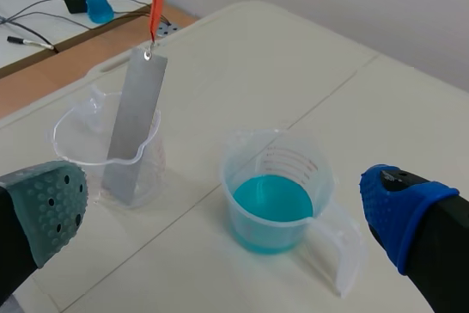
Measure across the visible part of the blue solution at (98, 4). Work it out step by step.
Physical size ≈ 5.7 cm
Edges: (87, 10), (106, 0)
Size in the image = sqrt((106 - 87)^2 + (10 - 0)^2) = 21 px
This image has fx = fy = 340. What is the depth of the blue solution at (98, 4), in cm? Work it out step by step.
Depth = focal length * physical size / size in the image = 340 * 5.7 / 21 = 92.3 cm
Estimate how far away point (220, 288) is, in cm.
29.5
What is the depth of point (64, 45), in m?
0.888
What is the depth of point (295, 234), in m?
0.270
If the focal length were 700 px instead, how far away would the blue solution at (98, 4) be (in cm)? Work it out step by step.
Depth = focal length * physical size / size in the image = 700 * 5.7 / 21 = 190.0 cm
